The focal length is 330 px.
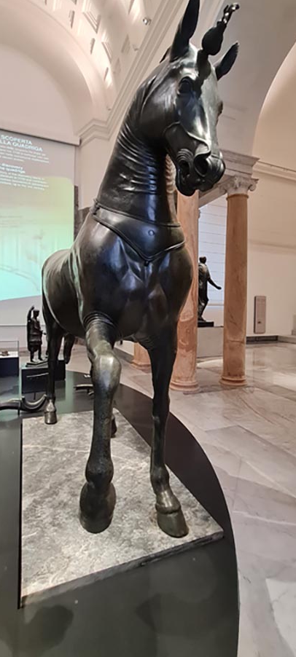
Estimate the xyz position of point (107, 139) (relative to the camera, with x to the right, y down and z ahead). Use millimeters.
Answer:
(-1133, -5302, 8938)

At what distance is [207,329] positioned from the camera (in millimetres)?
7773

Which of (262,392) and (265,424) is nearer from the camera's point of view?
(265,424)

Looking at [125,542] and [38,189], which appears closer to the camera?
[125,542]

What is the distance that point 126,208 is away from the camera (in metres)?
1.20

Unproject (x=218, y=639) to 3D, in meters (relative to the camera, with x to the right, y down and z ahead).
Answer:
(0.20, 0.90, 1.01)

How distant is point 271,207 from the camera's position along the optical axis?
41.0 ft

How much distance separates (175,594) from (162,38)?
7.81 meters

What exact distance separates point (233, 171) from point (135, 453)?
16.1 feet

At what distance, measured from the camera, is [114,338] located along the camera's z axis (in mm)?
1211

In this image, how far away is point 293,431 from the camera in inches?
130

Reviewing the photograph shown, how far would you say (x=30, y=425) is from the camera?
7.85ft

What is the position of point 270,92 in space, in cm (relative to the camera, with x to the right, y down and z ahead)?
(391, -751, 1020)

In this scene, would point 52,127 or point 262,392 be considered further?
point 52,127

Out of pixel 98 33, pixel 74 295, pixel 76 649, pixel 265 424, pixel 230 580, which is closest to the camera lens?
pixel 76 649

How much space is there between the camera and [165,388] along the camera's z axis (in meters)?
1.50

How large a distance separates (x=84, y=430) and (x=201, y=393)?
261cm

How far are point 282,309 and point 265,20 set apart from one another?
32.5ft

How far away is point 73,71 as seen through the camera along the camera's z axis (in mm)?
8601

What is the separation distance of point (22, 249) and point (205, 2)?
6.47 m

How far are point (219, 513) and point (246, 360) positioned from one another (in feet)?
21.2

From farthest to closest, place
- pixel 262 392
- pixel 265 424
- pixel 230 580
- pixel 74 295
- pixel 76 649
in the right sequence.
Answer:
pixel 262 392
pixel 265 424
pixel 74 295
pixel 230 580
pixel 76 649

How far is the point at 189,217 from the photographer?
4.60m
